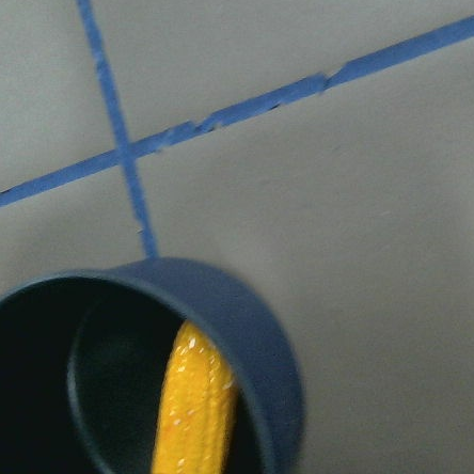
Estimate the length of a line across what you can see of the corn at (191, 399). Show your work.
Real span ≈ 4.0 cm
Edge pixels: (161, 396), (233, 405)
Span in the image = √((233 - 161)² + (405 - 396)²) = 73 px
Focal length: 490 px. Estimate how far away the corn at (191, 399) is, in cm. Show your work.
Distance = focal length · real span / span in the image = 490 · 4.0 / 73 = 26.8 cm
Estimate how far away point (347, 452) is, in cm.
27.7
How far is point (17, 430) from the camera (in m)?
0.284
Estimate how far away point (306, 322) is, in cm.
27.9
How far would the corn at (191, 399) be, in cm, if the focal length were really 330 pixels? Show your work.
Distance = focal length · real span / span in the image = 330 · 4.0 / 73 = 18.1 cm
